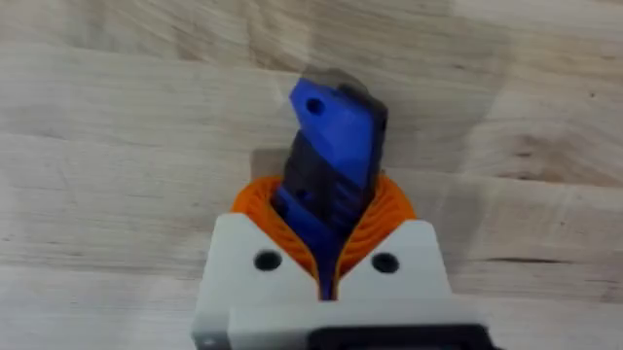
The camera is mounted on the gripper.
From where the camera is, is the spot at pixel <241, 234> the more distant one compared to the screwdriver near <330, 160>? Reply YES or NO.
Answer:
NO
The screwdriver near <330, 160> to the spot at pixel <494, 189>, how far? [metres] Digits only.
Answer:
0.108
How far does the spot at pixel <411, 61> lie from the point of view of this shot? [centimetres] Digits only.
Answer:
17.1
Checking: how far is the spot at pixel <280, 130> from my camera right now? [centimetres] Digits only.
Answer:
18.5
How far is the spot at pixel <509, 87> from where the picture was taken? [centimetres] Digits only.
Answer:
17.9
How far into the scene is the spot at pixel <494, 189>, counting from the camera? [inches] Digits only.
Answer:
8.1
